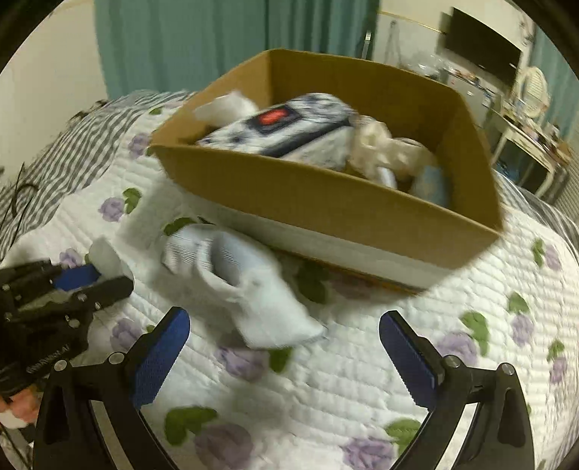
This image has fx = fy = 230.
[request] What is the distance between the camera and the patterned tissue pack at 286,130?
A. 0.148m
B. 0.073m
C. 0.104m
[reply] A. 0.148m
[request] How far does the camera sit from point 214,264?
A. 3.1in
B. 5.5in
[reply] B. 5.5in
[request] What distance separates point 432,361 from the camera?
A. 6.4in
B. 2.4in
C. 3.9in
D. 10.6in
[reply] B. 2.4in
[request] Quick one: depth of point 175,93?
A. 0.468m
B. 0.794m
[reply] A. 0.468m
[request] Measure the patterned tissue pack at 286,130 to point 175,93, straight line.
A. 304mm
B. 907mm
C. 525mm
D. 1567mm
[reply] C. 525mm
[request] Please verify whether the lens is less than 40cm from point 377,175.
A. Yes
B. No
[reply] A. Yes
